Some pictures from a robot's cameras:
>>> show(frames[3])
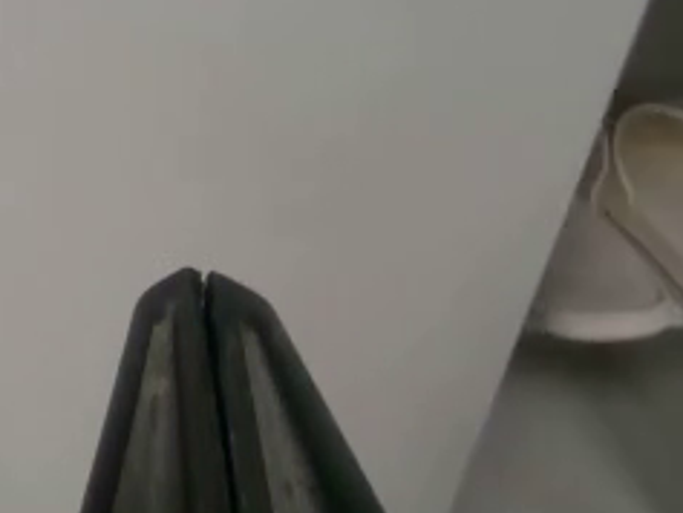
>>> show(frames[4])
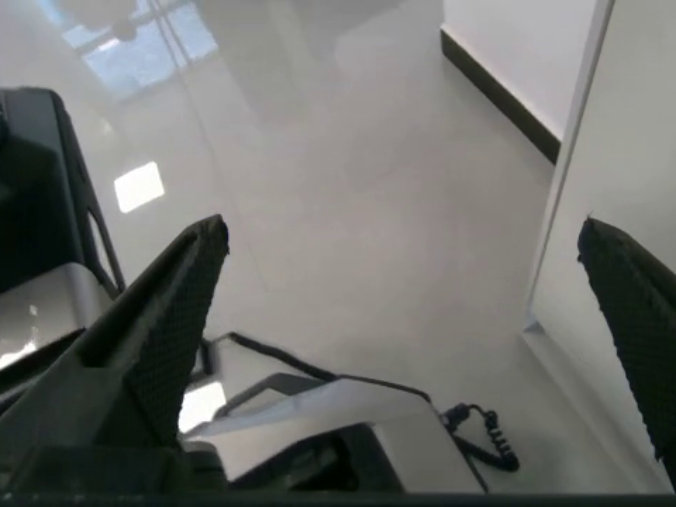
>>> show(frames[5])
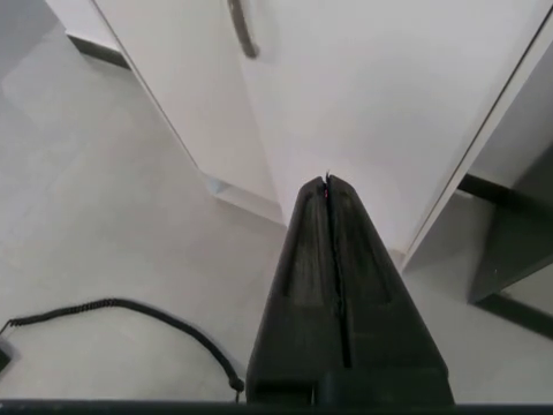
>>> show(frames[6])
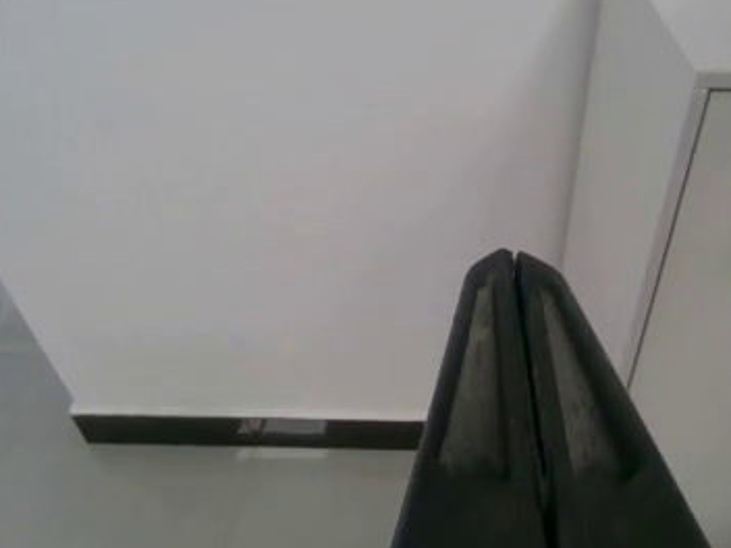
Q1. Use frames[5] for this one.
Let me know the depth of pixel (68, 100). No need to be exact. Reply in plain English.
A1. Pixel (68, 100) sits about 152 centimeters away.

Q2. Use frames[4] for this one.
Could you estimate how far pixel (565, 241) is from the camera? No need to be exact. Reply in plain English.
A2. 47 centimeters or so.

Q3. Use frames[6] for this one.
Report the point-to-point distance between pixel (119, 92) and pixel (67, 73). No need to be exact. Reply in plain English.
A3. I get 6 centimeters.

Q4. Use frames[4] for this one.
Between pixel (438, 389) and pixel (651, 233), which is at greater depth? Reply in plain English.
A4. The more distant is pixel (438, 389).

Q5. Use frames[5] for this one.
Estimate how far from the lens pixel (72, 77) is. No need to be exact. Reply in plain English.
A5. It's about 158 centimeters away.

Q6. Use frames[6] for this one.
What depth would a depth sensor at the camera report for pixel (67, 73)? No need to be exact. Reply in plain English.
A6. I'd say 80 centimeters.

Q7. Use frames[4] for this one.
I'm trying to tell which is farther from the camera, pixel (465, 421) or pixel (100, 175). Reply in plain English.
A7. Pixel (100, 175) is more distant.

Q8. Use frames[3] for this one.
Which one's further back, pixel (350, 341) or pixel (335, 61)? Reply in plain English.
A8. Pixel (350, 341) is the farther one.

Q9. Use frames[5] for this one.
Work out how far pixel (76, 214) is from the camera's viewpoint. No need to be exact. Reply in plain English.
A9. 126 centimeters.

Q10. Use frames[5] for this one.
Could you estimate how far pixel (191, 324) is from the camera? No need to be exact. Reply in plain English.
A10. Depth: 104 centimeters.

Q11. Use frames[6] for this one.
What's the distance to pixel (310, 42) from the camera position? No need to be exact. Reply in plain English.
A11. The camera is 74 centimeters from pixel (310, 42).

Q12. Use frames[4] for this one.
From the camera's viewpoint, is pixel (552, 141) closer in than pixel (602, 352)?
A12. no

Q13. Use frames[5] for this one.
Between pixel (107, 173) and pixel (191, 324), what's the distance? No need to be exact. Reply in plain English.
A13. About 63 centimeters apart.

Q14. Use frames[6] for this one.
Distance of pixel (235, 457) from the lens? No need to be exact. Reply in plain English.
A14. Roughly 122 centimeters.

